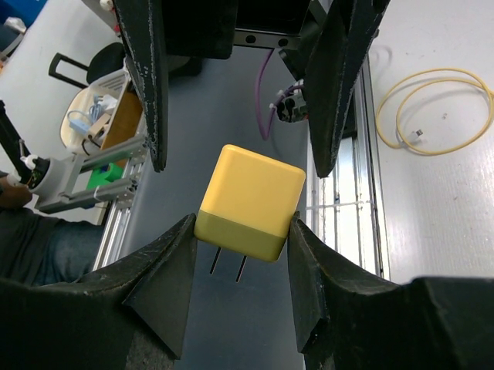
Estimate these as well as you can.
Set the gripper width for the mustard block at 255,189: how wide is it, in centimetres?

Somewhere near 3.8 centimetres.

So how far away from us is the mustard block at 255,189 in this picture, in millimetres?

Approximately 132 millimetres.

